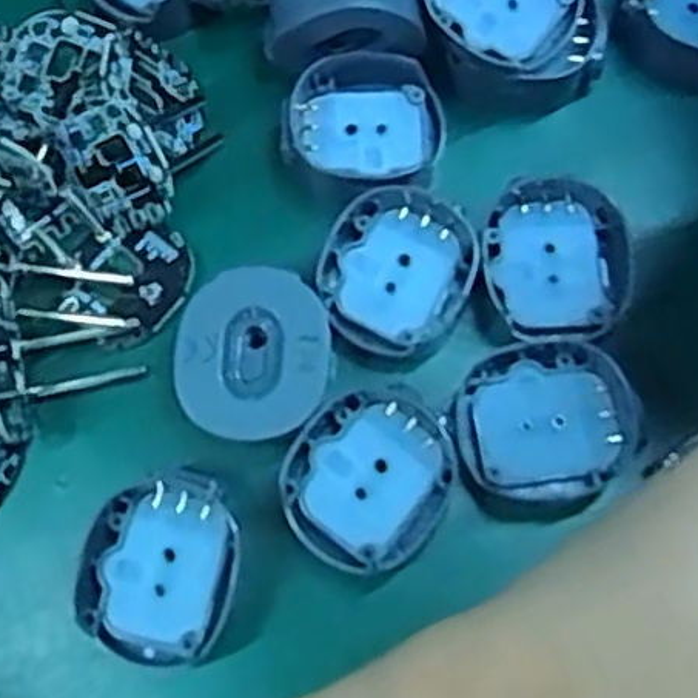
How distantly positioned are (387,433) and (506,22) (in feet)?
0.243

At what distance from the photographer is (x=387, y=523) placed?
167 mm

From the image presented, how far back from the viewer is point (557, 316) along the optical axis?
0.173 m

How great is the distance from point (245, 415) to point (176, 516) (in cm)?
2.0

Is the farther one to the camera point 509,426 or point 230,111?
point 230,111

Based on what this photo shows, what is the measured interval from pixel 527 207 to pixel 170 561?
0.272 feet

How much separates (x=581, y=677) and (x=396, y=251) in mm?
88

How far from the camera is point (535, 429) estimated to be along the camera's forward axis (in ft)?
0.550

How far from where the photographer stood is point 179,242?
0.183 meters

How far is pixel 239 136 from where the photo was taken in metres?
0.190

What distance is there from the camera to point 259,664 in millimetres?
175

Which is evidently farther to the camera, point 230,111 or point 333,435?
point 230,111

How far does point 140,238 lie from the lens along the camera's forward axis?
18.3 cm

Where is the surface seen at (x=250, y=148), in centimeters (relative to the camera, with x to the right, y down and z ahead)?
(-1.9, -3.8, 18.9)

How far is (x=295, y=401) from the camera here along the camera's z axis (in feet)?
0.535

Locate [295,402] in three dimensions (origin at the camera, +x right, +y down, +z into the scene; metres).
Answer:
(-0.009, 0.008, 0.163)

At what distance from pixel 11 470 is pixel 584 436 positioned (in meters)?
0.094

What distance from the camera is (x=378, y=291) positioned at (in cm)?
17.5

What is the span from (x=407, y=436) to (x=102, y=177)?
70 mm

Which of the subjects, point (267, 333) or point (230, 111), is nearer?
point (267, 333)

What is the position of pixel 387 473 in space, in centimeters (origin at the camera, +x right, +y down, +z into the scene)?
(0.6, 1.9, 16.8)
